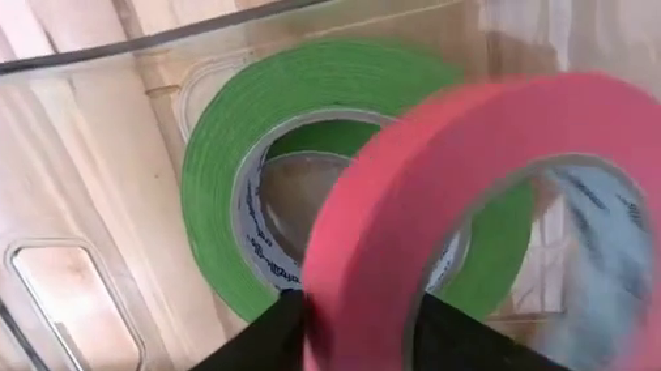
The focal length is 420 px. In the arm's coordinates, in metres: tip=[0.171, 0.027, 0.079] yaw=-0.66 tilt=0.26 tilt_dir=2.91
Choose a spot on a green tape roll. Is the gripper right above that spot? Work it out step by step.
Green tape roll: at (333, 77)
Going straight down, the gripper lands at: (359, 313)
Gap right in the picture ≈ -0.016 m
Gap up in the picture ≈ 0.053 m
Picture right, in the arm's axes = (cos(yaw), sin(yaw)) = (cos(-0.66), sin(-0.66)) = (0.790, -0.613)
Picture up, in the arm's axes = (-sin(yaw), cos(yaw)) = (0.613, 0.790)
Move = gap right * picture right + gap up * picture up = -0.016 * (0.790, -0.613) + 0.053 * (0.613, 0.790) = (0.020, 0.052) m
New position = tip + move = (0.171, 0.027) + (0.020, 0.052) = (0.191, 0.079) m
Length of the move = sqrt(0.020^2 + 0.052^2) = 0.056 m
Lined up (within 0.02 m)? 0.056 >= 0.02, so no
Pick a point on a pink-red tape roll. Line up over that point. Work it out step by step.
Pink-red tape roll: at (493, 128)
Going straight down, the gripper lands at: (359, 313)
Gap right in the picture ≈ 0.026 m
Gap up in the picture ≈ 0.047 m
Picture right, in the arm's axes = (cos(yaw), sin(yaw)) = (cos(-0.66), sin(-0.66)) = (0.790, -0.613)
Picture up, in the arm's axes = (-sin(yaw), cos(yaw)) = (0.613, 0.790)
Move = gap right * picture right + gap up * picture up = 0.026 * (0.790, -0.613) + 0.047 * (0.613, 0.790) = (0.049, 0.021) m
New position = tip + move = (0.171, 0.027) + (0.049, 0.021) = (0.220, 0.048) m
Length of the move = sqrt(0.049^2 + 0.021^2) = 0.053 m
Already lined up (within 0.02 m)? 0.053 >= 0.02, so no
